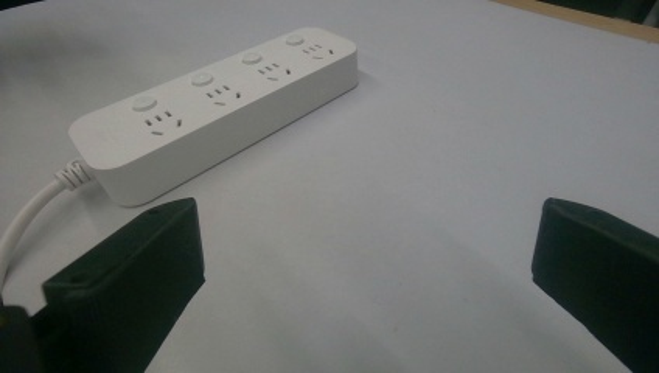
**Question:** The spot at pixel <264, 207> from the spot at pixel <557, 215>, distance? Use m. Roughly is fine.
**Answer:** 0.15 meters

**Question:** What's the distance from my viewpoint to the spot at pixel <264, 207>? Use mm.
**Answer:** 198 millimeters

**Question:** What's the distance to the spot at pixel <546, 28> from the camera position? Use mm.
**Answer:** 357 millimeters

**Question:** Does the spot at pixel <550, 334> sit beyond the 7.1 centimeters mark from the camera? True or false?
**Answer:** true

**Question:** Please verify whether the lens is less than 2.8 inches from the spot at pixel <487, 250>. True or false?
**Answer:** false

